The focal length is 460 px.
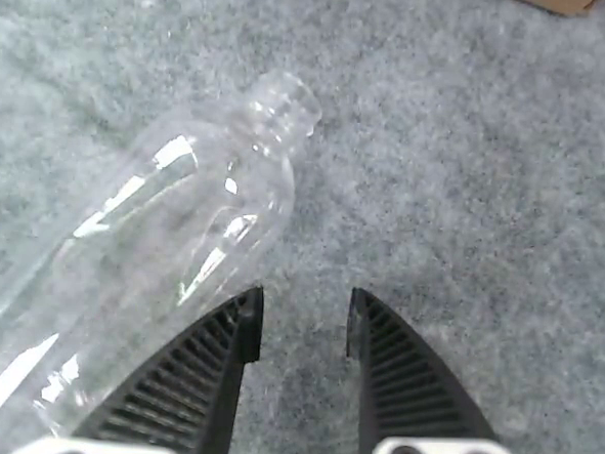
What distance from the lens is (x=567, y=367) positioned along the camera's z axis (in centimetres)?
14.5

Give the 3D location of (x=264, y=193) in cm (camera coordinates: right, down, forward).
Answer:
(-1.2, -1.0, 14.2)

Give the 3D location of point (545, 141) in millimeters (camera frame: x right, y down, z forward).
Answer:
(80, -28, 152)

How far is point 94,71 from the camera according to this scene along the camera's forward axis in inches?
5.55

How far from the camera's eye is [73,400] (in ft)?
0.426

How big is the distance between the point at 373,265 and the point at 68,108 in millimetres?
103

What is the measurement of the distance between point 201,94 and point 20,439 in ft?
0.356

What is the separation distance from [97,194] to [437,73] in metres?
0.113

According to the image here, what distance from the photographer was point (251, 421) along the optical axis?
0.134 meters

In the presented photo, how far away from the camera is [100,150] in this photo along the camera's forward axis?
0.455ft

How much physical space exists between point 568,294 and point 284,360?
9.3 centimetres

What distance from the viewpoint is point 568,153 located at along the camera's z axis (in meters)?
0.152

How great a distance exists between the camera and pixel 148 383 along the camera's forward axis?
9.2 cm

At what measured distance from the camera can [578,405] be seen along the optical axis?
14.4 centimetres

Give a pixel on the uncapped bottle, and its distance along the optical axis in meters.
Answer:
(173, 241), 0.138 meters
